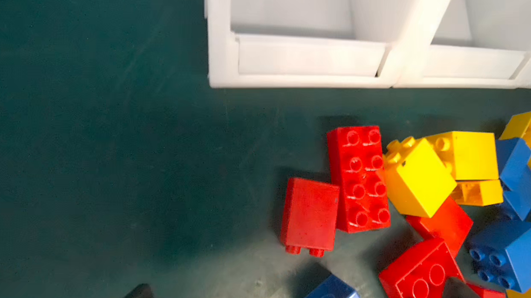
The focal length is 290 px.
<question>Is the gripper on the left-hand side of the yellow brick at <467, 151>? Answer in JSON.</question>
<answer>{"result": true}</answer>
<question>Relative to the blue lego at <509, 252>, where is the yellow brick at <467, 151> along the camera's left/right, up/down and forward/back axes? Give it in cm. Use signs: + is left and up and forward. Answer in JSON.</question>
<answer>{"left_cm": 2.9, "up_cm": 6.5, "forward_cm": 0.2}</answer>
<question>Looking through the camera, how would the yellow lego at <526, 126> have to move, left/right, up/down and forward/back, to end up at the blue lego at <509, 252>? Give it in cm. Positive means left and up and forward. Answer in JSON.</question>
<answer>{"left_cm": 4.1, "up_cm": -8.1, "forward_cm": -3.6}</answer>
